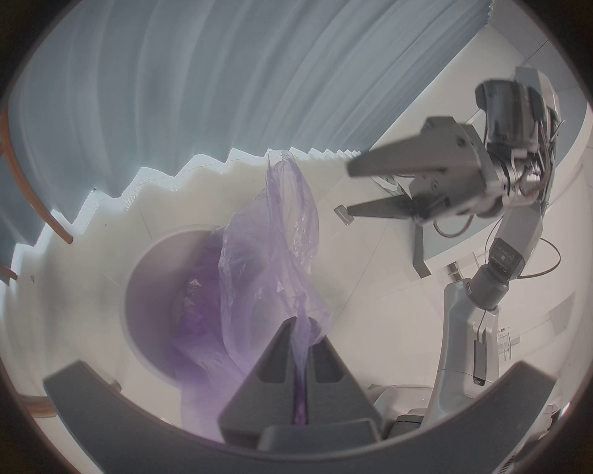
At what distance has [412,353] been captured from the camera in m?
0.612

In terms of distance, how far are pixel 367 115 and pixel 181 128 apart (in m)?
1.228

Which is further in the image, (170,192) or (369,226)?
(369,226)

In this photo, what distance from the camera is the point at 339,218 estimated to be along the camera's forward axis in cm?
84.6

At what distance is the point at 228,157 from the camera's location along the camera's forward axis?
0.667m

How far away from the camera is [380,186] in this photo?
4.921 feet

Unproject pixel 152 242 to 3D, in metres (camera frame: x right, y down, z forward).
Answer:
(-0.195, 0.006, 0.172)

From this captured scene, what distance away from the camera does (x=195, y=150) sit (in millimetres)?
514

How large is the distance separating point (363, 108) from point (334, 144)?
0.353 m

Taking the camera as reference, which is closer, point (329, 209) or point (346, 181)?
point (329, 209)

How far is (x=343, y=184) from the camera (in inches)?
42.58

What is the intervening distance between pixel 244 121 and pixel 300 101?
0.883 ft

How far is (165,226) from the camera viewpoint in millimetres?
404

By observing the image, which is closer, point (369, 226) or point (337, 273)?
point (337, 273)

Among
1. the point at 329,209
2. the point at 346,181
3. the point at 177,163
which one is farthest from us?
the point at 346,181

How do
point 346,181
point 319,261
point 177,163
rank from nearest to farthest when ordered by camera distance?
1. point 177,163
2. point 319,261
3. point 346,181

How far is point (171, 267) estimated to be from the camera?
0.786 ft

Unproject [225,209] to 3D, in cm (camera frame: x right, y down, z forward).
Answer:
(-25.5, -10.4, 54.8)

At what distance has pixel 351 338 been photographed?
0.520 m

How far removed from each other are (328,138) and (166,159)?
0.980 m

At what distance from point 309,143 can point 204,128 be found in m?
0.654

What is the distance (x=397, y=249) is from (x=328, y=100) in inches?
40.46

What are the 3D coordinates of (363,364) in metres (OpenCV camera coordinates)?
(0.256, 0.481, 0.481)
